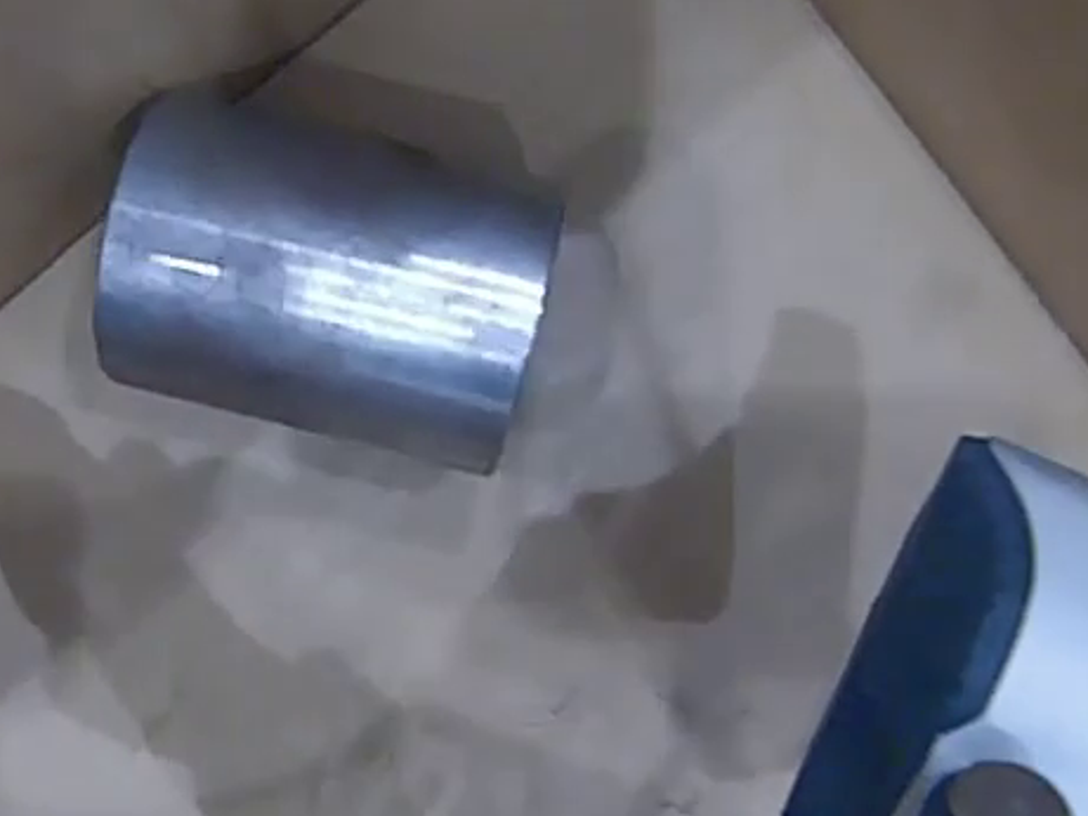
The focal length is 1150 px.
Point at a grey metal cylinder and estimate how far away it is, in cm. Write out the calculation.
Location: (303, 274)
Endpoints: (108, 224), (538, 333)
Apparent size = sqrt((538 - 108)^2 + (333 - 224)^2) = 444 px
Real size: about 5.1 cm
Distance = focal length * real size / apparent size = 1150 * 5.1 / 444 = 13.2 cm
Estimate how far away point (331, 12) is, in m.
0.158
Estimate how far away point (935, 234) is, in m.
0.160
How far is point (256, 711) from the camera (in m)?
0.174
